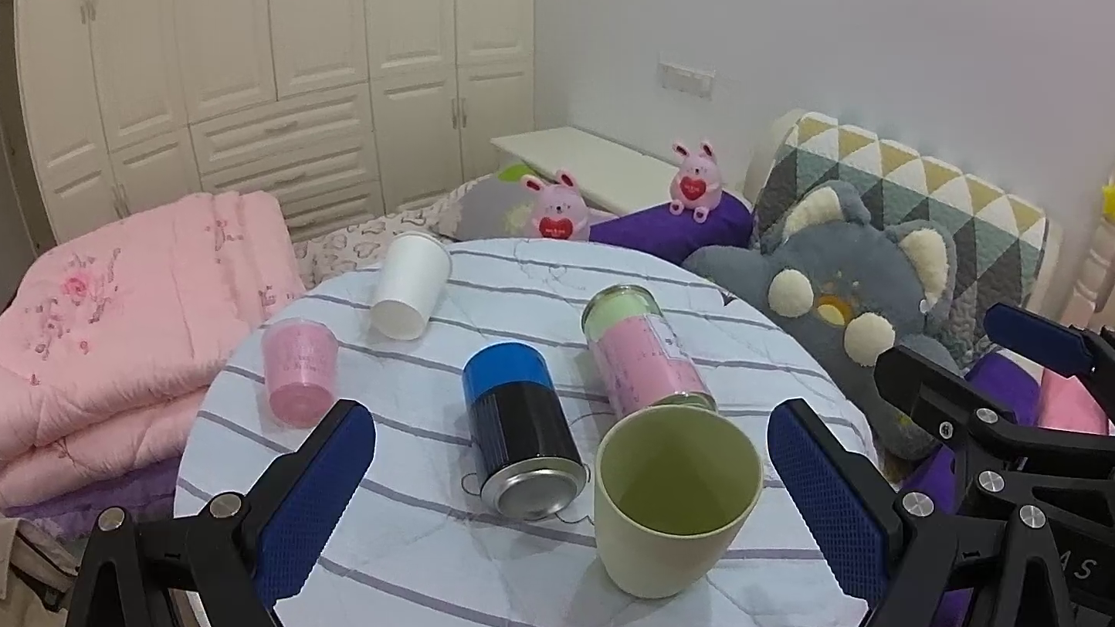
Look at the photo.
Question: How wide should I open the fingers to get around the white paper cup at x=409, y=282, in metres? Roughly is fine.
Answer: About 0.06 metres, judging by the image.

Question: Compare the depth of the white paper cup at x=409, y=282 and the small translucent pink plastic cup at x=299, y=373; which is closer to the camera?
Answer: Looks like the small translucent pink plastic cup.

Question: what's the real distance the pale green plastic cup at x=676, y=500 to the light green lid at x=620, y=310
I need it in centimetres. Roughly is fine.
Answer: They're about 16 centimetres apart.

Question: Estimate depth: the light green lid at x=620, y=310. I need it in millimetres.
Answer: 364 millimetres or so.

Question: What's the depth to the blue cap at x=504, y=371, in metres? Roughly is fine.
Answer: 0.30 metres or so.

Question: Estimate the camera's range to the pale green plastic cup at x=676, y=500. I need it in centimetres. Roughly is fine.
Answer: Somewhere near 25 centimetres.

